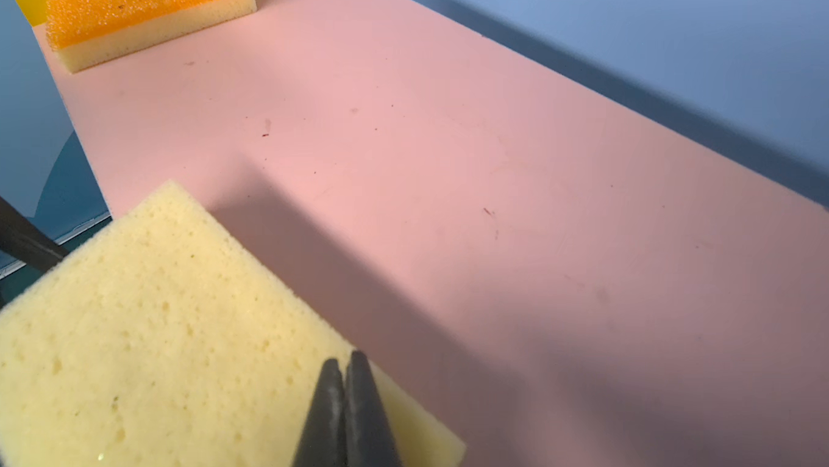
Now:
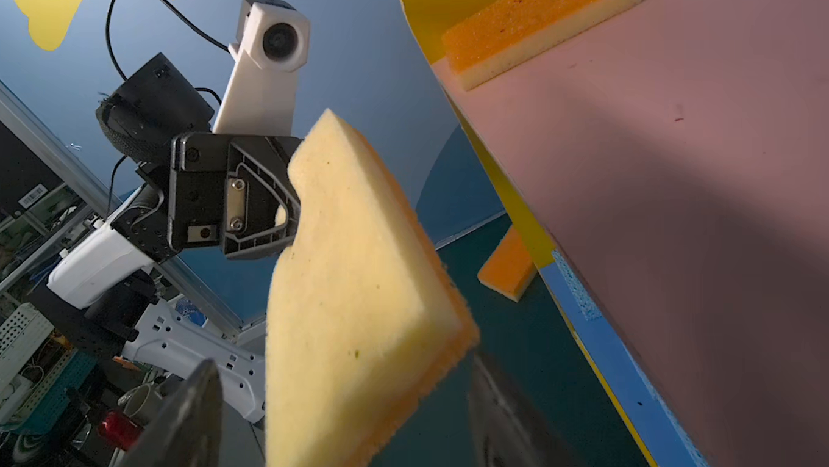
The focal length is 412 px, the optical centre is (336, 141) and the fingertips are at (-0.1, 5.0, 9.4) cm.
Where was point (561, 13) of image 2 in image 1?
[183, 3]
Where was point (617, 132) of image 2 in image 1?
[216, 140]
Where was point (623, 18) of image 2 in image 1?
[240, 23]
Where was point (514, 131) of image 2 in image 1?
[120, 129]
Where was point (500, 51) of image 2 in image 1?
[115, 31]
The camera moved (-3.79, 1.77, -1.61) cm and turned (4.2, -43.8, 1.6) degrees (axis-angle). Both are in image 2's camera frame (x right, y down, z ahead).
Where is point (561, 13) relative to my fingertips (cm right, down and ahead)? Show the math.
Match in image 1: (183, 3)
Lens distortion: small
Without the rotation = (183, 3) rotated by (-4.2, 43.8, -1.6) degrees = (511, 35)
Disparity in x = 511 - 561 = -50 px
Pixels from centre = 511 - 336 = 175 px
Depth = (focal length * move right - pixels from centre * move ahead) / disparity = (412 * (-3.79) - 175 * (-1.61)) / (-50) = (-1561.48 - (-281.75)) / (-50) = -1279.73 / (-50) = 25.6 cm
Right of the camera ≈ 13.9 cm
Down from the camera ≈ -7.4 cm
From the fingertips = (right, down, depth) - fingertips = (13.9, -7.4, 25.6) - (-0.1, 5.0, 9.4) = (14.0, -12.4, 16.2) cm
Is that point where the fingertips would close? no
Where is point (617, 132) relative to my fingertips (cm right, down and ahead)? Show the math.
Match in image 1: (216, 140)
Lens distortion: small
Without the rotation = (216, 140) rotated by (-4.2, 43.8, -1.6) degrees = (552, 172)
Disparity in x = 552 - 617 = -65 px
Pixels from centre = 552 - 336 = 216 px
Depth = (focal length * move right - pixels from centre * move ahead) / disparity = (412 * (-3.79) - 216 * (-1.61)) / (-65) = (-1561.48 - (-347.76)) / (-65) = -1213.72 / (-65) = 18.7 cm
Right of the camera = (x - centre x) * depth / focal length = (617 - 336) * 18.7 / 412 = 12.8 cm
Down from the camera = (y - centre y) * depth / focal length = (132 - 141) * 18.7 / 412 = -0.4 cm
From the fingertips = (right, down, depth) - fingertips = (12.8, -0.4, 18.7) - (-0.1, 5.0, 9.4) = (12.9, -5.4, 9.3) cm
Is that point where the fingertips would close? no
